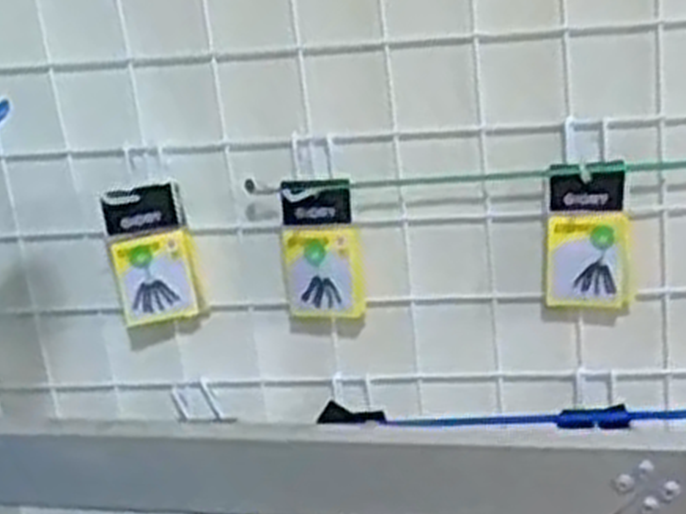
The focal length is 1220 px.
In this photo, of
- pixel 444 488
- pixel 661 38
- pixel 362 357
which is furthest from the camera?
pixel 362 357

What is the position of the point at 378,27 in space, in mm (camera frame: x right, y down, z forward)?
(23, -146, 795)

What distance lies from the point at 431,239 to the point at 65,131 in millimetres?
259

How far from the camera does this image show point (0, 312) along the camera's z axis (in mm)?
905

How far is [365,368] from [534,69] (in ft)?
0.787

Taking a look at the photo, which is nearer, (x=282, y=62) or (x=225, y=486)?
(x=225, y=486)

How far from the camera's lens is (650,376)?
81.9 cm

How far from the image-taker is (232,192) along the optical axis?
33.03 inches

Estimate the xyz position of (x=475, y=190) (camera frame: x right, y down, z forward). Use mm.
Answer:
(88, -43, 806)

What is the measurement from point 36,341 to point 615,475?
640 mm

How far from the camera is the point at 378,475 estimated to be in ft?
1.260

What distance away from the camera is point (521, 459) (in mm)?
357

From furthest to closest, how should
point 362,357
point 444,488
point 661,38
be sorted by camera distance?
point 362,357 → point 661,38 → point 444,488

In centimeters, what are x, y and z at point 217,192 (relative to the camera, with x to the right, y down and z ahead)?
(-8.4, -4.3, 84.3)

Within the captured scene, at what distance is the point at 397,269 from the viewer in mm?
837

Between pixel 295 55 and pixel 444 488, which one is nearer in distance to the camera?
pixel 444 488

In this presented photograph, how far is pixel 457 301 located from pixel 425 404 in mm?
82

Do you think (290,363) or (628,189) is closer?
(628,189)

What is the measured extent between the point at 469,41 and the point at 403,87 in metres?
0.052

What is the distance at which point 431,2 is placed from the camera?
780 millimetres

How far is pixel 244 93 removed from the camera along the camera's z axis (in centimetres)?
81.9

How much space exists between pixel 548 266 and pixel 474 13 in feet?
0.553

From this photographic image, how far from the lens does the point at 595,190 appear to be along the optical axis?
77.1 centimetres
